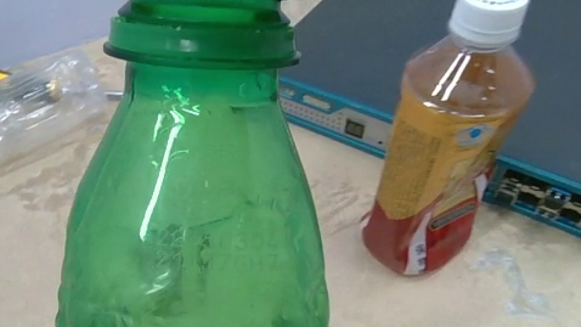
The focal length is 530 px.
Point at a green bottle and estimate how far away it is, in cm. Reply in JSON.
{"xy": [195, 303], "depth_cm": 8.2}
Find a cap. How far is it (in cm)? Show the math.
Position in the image: (492, 3)
Endpoints: (457, 0), (521, 22)
Size in the image = sqrt((521 - 457)^2 + (22 - 0)^2) = 68 px
True size: about 3.0 cm
Distance from the camera = focal length * true size / size in the image = 530 * 3.0 / 68 = 23.4 cm
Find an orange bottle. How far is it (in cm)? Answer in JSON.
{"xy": [467, 82], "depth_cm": 25.1}
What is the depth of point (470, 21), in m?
0.237
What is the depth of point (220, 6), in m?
0.075
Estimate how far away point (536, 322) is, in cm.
33.2
